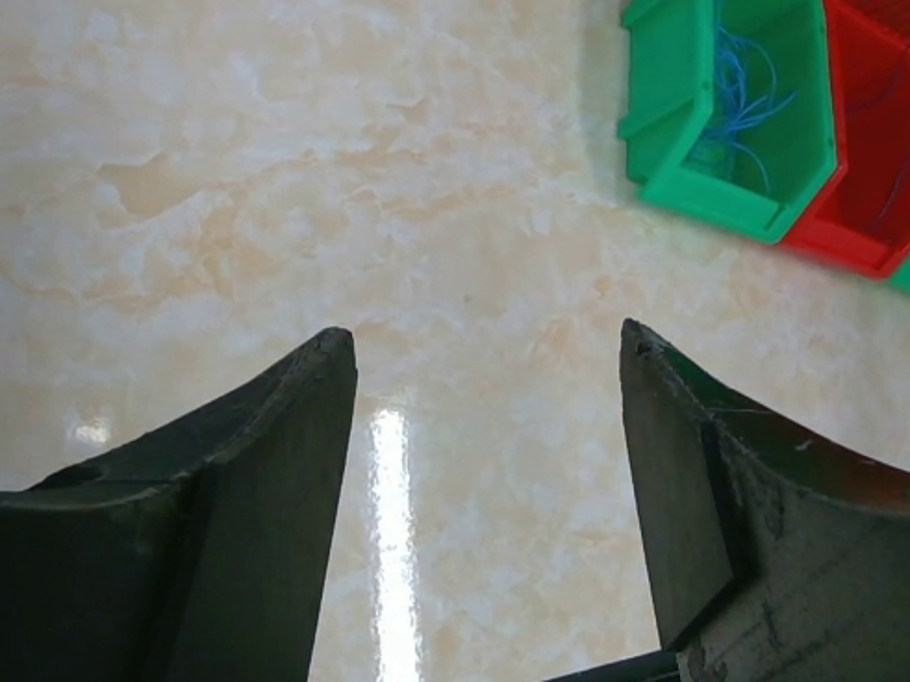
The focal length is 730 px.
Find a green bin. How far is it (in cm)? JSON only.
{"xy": [675, 117], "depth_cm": 43.7}
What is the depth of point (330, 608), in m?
0.323
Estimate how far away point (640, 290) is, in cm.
46.2
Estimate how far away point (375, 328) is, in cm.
36.7
